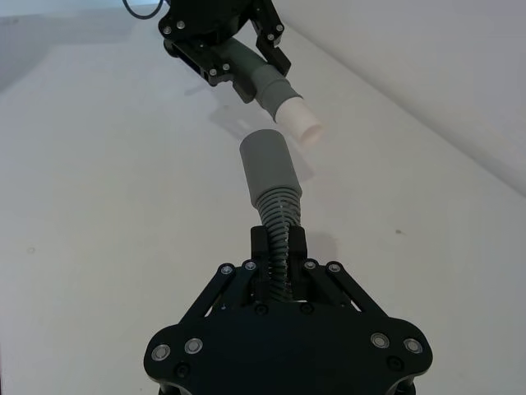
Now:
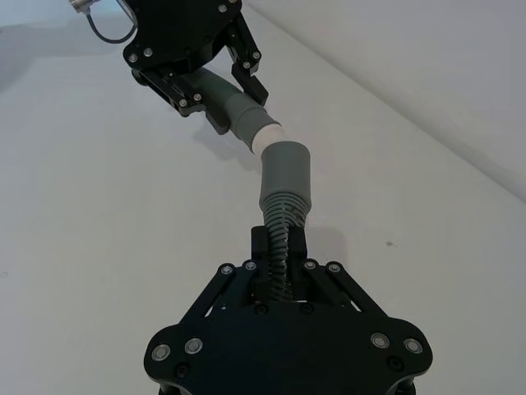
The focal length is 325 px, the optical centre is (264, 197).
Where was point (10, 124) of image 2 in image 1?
[24, 106]
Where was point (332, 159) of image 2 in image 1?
[338, 156]
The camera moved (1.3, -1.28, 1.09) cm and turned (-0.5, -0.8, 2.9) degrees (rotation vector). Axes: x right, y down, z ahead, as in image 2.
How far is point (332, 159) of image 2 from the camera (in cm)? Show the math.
In image 1: (338, 156)
Lens distortion: small
With the camera's turn undone = (338, 156) rotated by (0.5, 0.8, -2.9) degrees = (341, 149)
Disparity in y = 149 − 159 = -10 px
Pixels from centre = 149 − 197 = -48 px
Depth = (focal length × move down − pixels from centre × move ahead) ÷ disparity = (325 × (-1.28) − (-48) × 1.09) ÷ (-10) = (-416 − (-52.32)) ÷ (-10) = -363.68 ÷ (-10) = 36.4 cm
